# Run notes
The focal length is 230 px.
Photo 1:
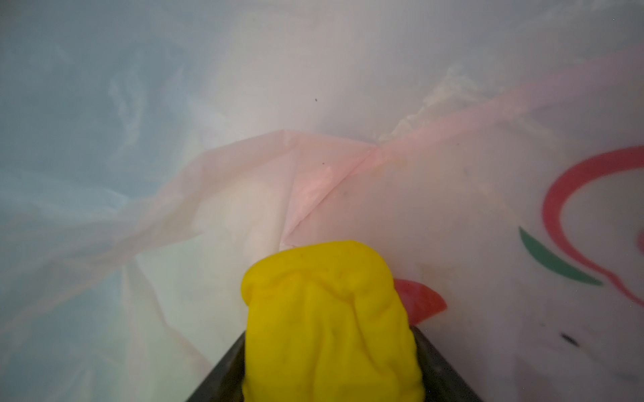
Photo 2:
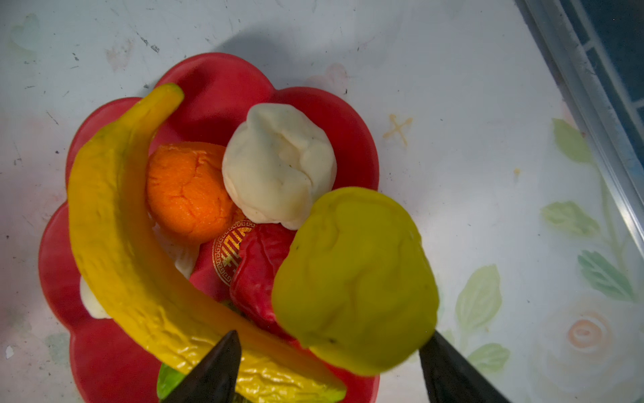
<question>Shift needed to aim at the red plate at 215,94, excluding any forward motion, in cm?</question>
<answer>The offset is 7.5 centimeters left and 8.4 centimeters up.</answer>
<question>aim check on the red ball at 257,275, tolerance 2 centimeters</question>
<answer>no</answer>
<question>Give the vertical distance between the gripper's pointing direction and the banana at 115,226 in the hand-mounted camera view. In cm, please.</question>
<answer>Looks like 2.8 centimeters up.</answer>
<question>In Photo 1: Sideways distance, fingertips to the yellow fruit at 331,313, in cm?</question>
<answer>My estimate is 0.2 centimeters right.</answer>
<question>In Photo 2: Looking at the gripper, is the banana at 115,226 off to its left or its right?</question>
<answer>Should be left.</answer>
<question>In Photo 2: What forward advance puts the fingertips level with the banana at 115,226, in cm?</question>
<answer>Roughly 3.9 centimeters ahead of the tips.</answer>
